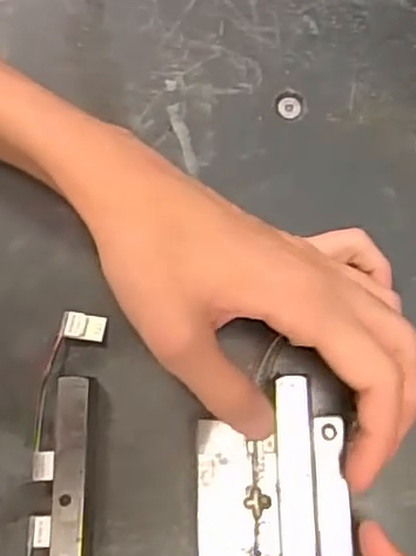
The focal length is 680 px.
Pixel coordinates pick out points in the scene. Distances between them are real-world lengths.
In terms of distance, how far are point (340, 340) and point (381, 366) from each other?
0.057 feet

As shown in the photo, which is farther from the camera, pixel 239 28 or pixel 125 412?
pixel 239 28

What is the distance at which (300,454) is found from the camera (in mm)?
282

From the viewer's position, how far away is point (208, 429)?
0.938 ft

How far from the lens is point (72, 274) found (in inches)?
12.78

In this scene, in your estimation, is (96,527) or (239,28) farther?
(239,28)

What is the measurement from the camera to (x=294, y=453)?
282 mm

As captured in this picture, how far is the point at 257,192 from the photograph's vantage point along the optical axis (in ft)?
1.08

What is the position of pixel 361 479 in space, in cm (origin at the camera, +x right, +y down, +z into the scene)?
(5.7, 7.4, 26.1)

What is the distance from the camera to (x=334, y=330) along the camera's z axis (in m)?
0.25

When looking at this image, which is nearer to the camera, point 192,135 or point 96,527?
point 96,527

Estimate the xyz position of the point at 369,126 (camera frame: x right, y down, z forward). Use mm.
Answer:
(82, -77, 336)

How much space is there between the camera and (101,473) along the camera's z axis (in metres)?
0.31

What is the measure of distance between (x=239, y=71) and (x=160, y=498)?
208mm

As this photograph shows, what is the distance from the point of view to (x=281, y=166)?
33.3 cm

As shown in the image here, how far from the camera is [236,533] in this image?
0.28 meters

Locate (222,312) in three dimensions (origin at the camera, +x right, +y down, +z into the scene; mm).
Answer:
(6, 12, 257)

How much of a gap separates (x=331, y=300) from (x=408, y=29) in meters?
0.18

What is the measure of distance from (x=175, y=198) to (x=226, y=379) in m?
0.07

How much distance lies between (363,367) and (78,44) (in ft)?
0.72

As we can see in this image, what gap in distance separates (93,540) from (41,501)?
2.7 cm
